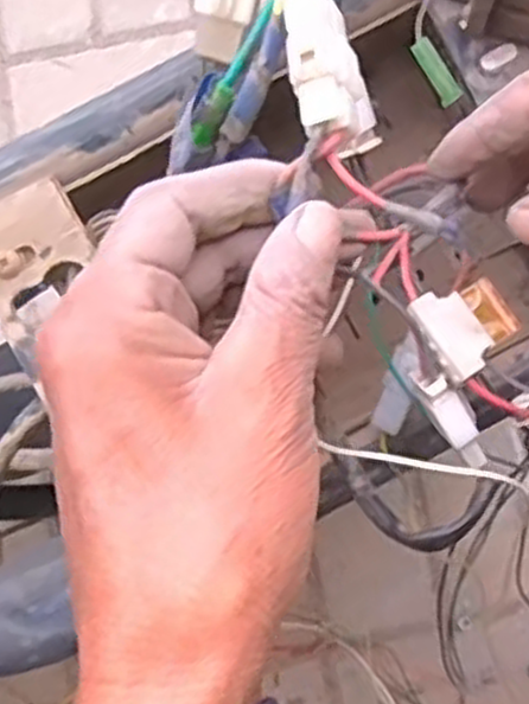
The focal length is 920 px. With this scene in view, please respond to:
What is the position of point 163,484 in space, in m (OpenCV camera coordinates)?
(-0.022, 0.029, 0.210)

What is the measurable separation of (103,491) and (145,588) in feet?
0.078

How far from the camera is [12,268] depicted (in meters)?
0.316

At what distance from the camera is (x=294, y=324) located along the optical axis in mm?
229

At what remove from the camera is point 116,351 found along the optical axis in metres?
0.213

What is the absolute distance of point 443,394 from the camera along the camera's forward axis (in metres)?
0.258

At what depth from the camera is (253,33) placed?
26.7cm

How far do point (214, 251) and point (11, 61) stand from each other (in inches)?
30.22

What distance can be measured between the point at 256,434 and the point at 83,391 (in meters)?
0.039

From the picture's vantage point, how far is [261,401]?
0.216 metres

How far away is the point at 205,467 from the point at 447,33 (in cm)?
17.8

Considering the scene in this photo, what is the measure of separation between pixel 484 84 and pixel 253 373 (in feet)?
0.483

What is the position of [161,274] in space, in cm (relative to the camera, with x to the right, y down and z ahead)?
(-2.5, -1.9, 22.9)

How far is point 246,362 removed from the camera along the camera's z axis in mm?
223

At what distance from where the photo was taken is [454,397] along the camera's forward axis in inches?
10.25

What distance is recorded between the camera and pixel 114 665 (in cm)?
20.4

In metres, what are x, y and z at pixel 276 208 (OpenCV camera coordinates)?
(0.004, -0.040, 0.254)

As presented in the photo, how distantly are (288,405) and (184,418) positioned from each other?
0.079ft
